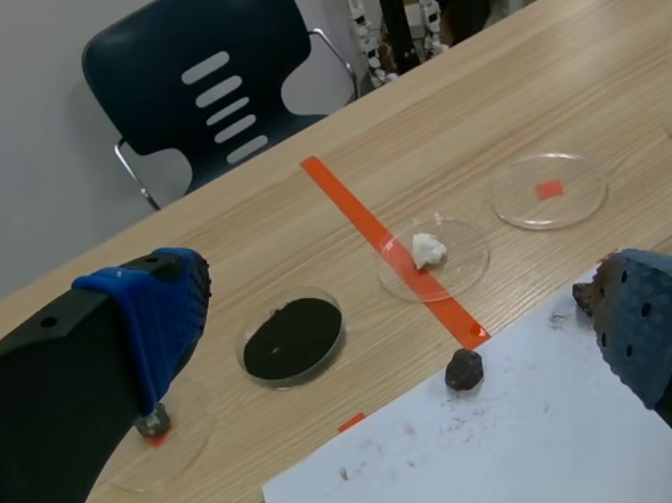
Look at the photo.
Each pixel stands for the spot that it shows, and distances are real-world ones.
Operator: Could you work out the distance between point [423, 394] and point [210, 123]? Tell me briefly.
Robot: About 0.990 metres.
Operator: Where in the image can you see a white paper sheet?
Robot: [523, 477]
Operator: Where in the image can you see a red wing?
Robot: I don't see a red wing.
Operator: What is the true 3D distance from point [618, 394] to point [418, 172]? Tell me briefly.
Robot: Around 0.282 metres.
